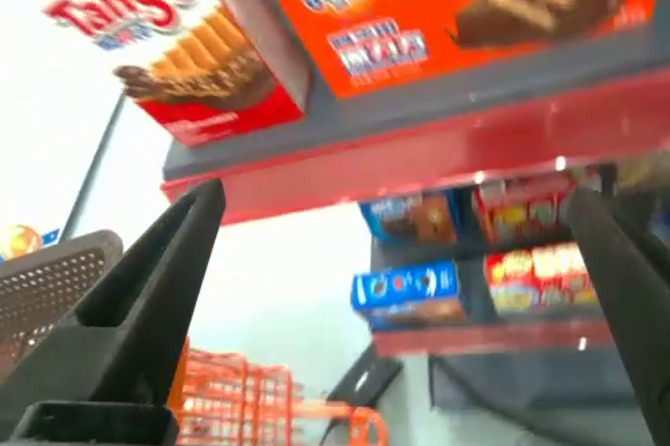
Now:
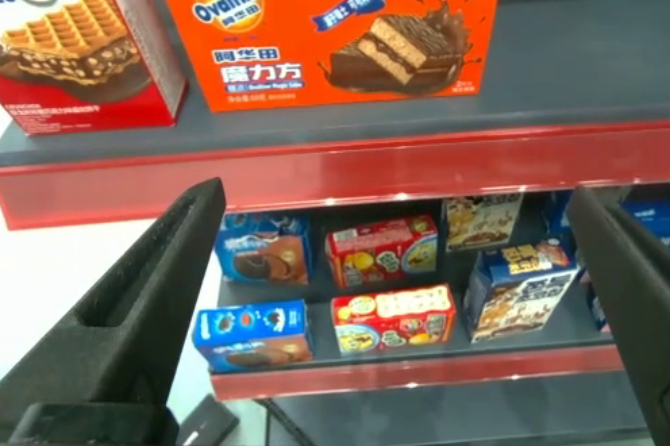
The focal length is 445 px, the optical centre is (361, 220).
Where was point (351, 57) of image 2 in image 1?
[481, 13]
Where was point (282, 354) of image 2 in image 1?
[438, 314]
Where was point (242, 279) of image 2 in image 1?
[392, 240]
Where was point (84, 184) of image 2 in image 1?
[235, 187]
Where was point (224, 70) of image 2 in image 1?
[343, 55]
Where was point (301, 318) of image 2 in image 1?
[453, 280]
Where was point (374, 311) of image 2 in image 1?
[532, 269]
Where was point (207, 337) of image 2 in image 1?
[363, 300]
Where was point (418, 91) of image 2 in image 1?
[568, 32]
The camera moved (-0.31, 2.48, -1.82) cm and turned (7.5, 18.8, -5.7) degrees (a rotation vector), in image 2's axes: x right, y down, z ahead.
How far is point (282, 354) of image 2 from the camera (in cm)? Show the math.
Match in image 1: (438, 314)
Lens distortion: small
Corrected for the turn = (438, 314) rotated by (-7.5, -18.8, 5.7) degrees = (278, 378)
Parallax in y = 378 − 354 = 24 px
Pixels from centre = 378 − 220 = 158 px
Depth = (focal length × move down − pixels from centre × move ahead) / parallax = (445 × 2.48 − 158 × (-1.82)) / 24 = (1103.6 − (-287.56)) / 24 = 1391.16 / 24 = 58.0 cm
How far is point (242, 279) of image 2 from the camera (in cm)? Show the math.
Match in image 1: (392, 240)
Lens distortion: small
Corrected for the turn = (392, 240) rotated by (-7.5, -18.8, 5.7) degrees = (237, 297)
Parallax in y = 297 − 279 = 18 px
Pixels from centre = 297 − 220 = 77 px
Depth = (focal length × move down − pixels from centre × move ahead) / parallax = (445 × 2.48 − 77 × (-1.82)) / 18 = (1103.6 − (-140.14)) / 18 = 1243.74 / 18 = 69.1 cm
